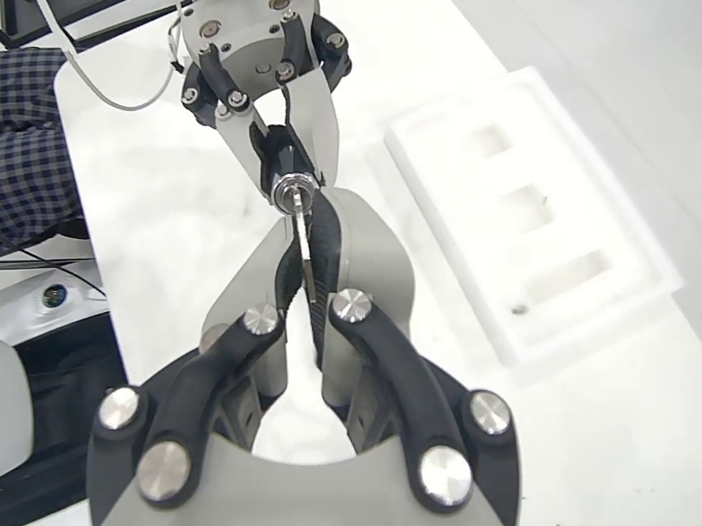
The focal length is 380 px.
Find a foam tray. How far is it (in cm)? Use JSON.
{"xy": [471, 241], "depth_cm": 41.3}
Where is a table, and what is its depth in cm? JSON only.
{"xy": [612, 481], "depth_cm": 35.7}
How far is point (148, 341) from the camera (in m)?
0.437
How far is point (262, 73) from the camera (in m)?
0.202
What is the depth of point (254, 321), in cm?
8.2
